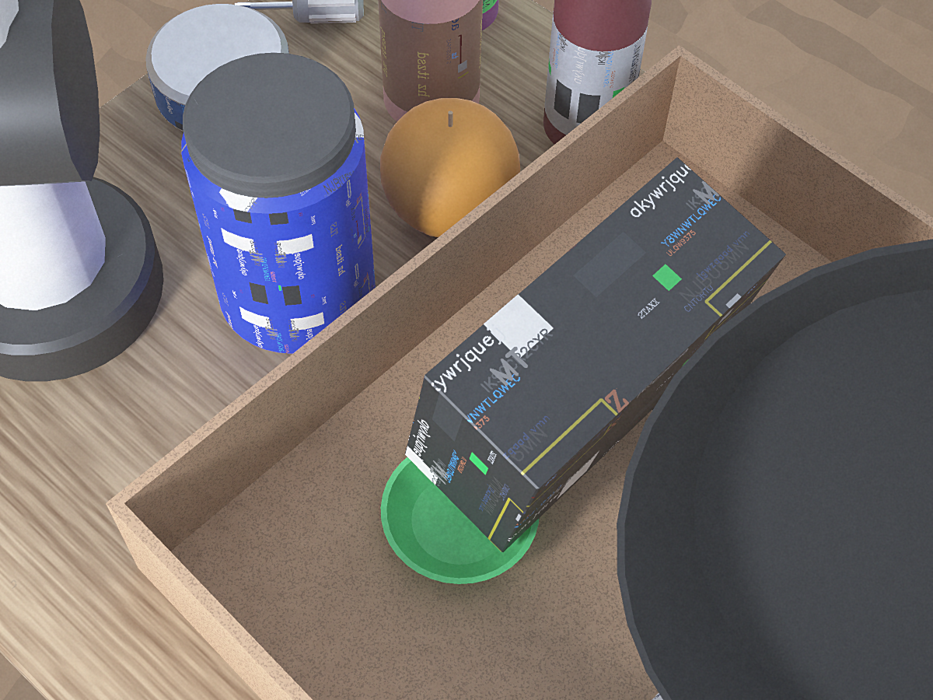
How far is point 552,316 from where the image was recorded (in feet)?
1.959

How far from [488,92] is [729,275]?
274mm

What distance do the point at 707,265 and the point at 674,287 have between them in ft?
0.067

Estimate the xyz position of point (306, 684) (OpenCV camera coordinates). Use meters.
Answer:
(-0.075, 0.158, 0.636)

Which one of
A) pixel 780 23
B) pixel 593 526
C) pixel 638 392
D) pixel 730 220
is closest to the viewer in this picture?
pixel 638 392

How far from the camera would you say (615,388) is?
58.7cm

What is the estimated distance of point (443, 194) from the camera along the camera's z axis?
2.373 ft

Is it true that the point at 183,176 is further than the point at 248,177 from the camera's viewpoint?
Yes

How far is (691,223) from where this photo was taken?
0.626 meters

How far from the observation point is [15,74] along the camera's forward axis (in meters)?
0.569

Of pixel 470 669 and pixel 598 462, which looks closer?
pixel 470 669

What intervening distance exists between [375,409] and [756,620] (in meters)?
0.246

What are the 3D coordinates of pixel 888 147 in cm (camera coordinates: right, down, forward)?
(62.0, -29.8, 198.0)

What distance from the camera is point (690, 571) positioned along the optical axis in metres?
0.545

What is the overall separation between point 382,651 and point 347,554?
53 mm

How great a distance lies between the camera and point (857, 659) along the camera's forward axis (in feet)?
1.790

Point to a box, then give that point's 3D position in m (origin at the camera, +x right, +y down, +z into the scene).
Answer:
[585,351], at (0.052, 0.001, 0.592)

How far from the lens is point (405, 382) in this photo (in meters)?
0.723
